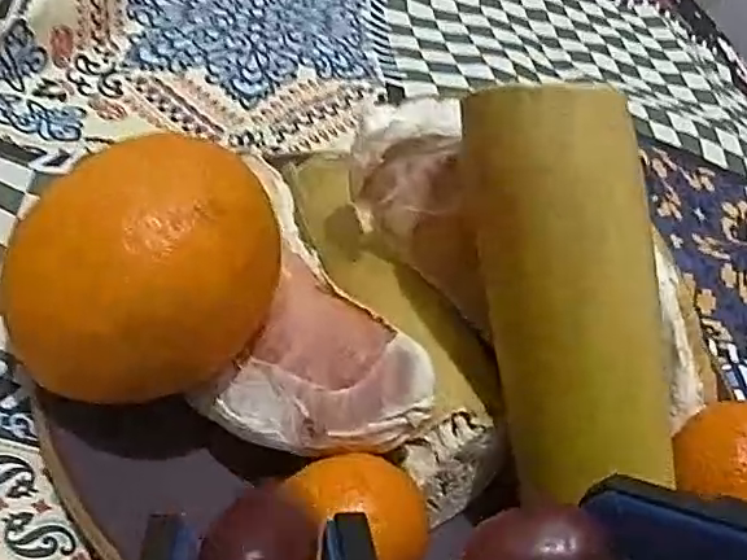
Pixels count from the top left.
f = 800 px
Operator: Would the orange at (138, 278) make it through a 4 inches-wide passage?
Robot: yes
